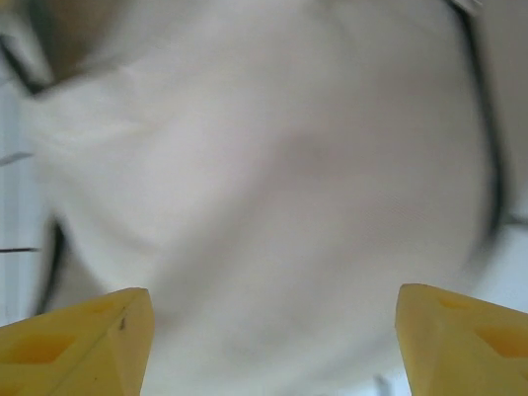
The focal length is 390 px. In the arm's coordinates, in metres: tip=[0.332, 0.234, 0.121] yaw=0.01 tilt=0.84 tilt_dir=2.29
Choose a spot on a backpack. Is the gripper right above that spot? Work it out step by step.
Backpack: pixel (275, 169)
Spot straight below the gripper: (398, 265)
Error right in the picture: about -0.054 m
Error up in the picture: about 0.046 m
Picture right, in the arm's axes = (cos(yaw), sin(yaw)) = (cos(0.01), sin(0.01)) = (1.000, 0.010)
Picture up, in the arm's axes = (-sin(yaw), cos(yaw)) = (-0.010, 1.000)
Move = error right * picture right + error up * picture up = -0.054 * (1.000, 0.010) + 0.046 * (-0.010, 1.000) = (-0.054, 0.045) m
Goal = tip + move = (0.332, 0.234) + (-0.054, 0.045) = (0.278, 0.279) m
Length of the move = sqrt((-0.054)^2 + 0.045^2) = 0.070 m
Lined up (within 0.02 m)? 0.070 >= 0.02, so no
